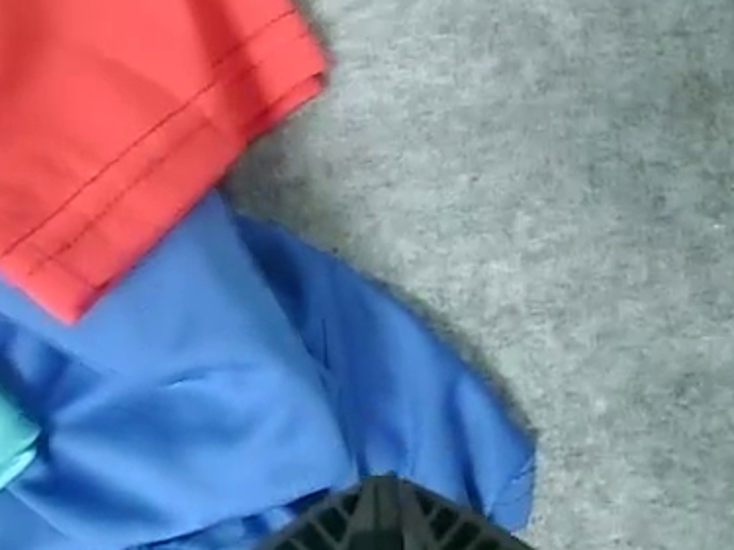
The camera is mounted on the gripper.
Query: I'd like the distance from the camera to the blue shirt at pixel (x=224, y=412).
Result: 22.1 centimeters
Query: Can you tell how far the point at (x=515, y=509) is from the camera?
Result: 24.4 centimeters
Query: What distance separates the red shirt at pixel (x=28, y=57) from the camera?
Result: 20.9 centimeters
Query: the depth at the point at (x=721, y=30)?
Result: 24.0 centimeters
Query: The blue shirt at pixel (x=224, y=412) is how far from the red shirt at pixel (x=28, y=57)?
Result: 9.1 centimeters
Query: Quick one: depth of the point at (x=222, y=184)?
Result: 26.2 centimeters
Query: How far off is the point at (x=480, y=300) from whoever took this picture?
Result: 25.1 centimeters
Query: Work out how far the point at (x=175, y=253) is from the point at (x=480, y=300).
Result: 8.9 centimeters
